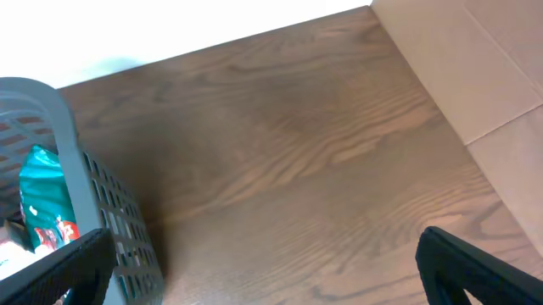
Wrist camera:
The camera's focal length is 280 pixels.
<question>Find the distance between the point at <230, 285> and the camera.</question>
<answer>~45.3 centimeters</answer>
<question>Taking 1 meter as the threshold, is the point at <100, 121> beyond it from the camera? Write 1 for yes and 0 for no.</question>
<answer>0</answer>
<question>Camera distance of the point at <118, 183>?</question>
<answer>~39.6 centimeters</answer>
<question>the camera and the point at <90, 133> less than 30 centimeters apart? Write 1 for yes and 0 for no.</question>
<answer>0</answer>
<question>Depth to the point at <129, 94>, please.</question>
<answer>~57.6 centimeters</answer>
